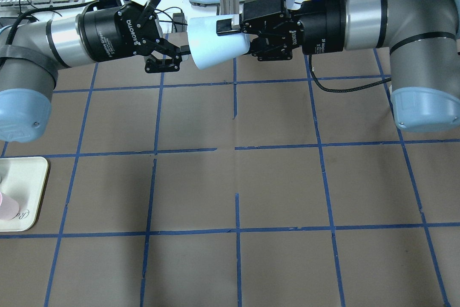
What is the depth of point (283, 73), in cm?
98.9
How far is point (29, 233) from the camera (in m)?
0.807
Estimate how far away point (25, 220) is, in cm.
82.8
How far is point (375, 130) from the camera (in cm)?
88.2
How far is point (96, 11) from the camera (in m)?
0.446
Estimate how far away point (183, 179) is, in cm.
85.8
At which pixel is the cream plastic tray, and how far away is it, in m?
(24, 177), 0.878 m
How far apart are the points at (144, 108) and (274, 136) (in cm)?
42.6
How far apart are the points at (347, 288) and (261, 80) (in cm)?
65.1
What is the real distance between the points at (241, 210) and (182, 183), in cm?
18.8
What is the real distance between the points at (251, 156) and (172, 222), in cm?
29.0
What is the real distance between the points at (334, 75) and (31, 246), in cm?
103.1
